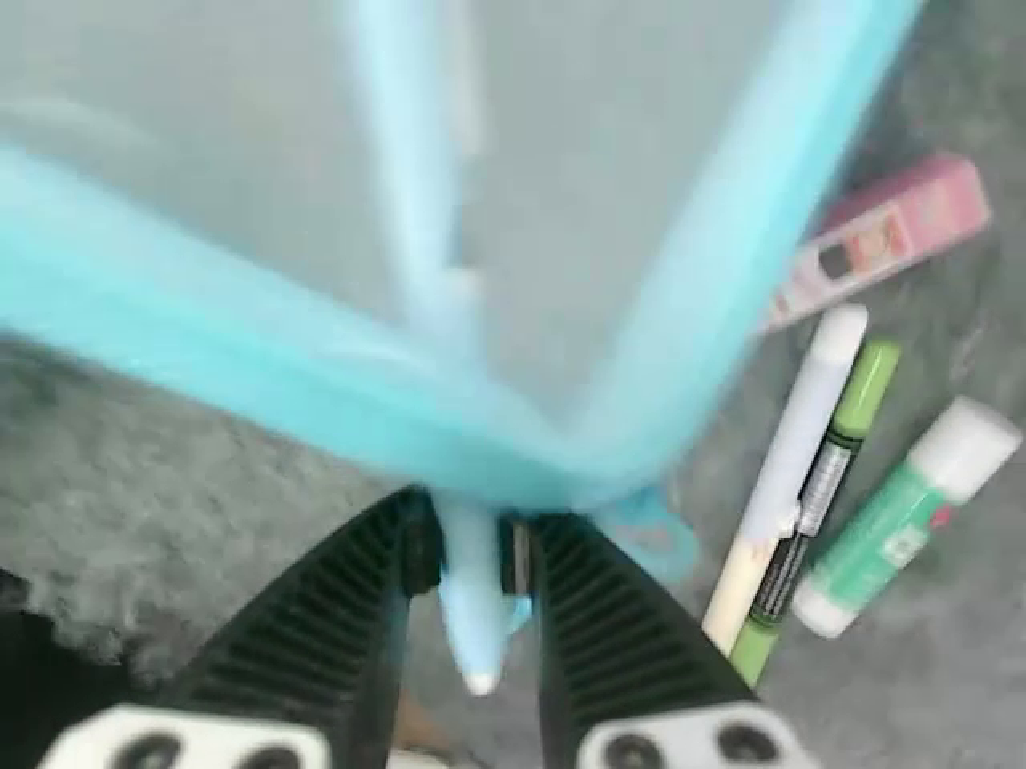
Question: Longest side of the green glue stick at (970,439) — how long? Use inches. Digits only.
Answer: 3.4

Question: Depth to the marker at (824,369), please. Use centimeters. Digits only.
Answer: 19.9

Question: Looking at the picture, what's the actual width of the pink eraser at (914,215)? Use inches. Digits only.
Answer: 0.8

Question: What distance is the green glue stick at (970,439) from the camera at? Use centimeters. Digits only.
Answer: 20.3

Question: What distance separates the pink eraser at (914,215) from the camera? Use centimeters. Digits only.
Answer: 17.1

